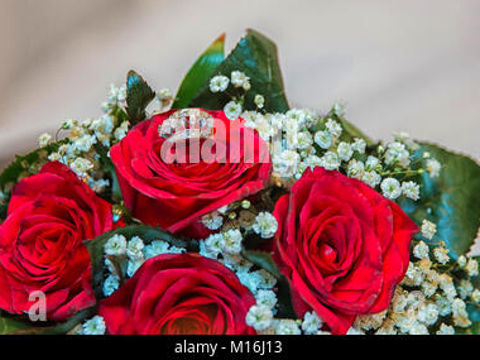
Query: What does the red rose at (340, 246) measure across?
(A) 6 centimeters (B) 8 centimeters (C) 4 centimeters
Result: (A) 6 centimeters
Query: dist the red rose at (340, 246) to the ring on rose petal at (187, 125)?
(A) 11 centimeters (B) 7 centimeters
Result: (B) 7 centimeters
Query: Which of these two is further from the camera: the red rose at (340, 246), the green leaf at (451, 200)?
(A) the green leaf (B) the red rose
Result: (A) the green leaf
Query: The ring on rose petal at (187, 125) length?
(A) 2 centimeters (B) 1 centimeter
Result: (A) 2 centimeters
